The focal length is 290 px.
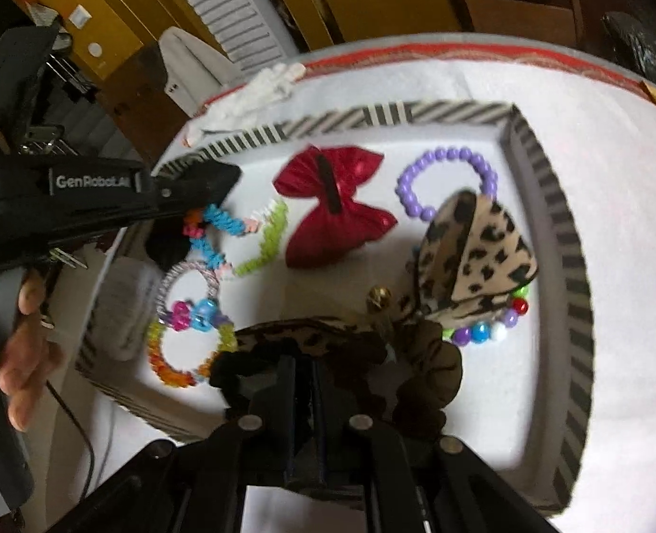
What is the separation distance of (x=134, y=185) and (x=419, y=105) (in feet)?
0.588

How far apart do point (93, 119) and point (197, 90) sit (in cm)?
253.5

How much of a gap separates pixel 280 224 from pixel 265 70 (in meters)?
0.323

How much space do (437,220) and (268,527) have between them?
0.558 ft

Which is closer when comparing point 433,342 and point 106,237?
point 433,342

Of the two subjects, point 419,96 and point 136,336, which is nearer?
point 136,336

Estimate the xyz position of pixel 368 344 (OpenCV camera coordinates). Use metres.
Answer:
(0.018, 0.034, 0.123)

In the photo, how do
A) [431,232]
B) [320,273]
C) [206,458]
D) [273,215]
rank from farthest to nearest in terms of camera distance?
1. [273,215]
2. [320,273]
3. [431,232]
4. [206,458]

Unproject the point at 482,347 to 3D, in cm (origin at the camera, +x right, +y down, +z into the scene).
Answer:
(7.6, 3.7, 12.4)

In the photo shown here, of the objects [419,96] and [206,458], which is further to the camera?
[419,96]

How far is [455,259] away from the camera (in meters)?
0.094

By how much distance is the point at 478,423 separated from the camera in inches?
4.24

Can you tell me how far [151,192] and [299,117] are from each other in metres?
0.141

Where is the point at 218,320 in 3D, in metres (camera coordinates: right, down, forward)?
(-0.071, 0.035, 0.179)

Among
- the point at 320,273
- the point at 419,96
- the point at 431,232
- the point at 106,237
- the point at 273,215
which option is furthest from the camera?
the point at 106,237

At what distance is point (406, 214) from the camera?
17.4 centimetres

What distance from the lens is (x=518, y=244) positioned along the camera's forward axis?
8.8cm

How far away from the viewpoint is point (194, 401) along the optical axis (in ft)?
0.516

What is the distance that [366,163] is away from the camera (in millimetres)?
195

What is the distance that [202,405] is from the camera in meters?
0.155

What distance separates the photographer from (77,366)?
166 millimetres

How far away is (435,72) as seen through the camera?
0.254 metres

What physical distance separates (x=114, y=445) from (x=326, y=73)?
18.40 inches
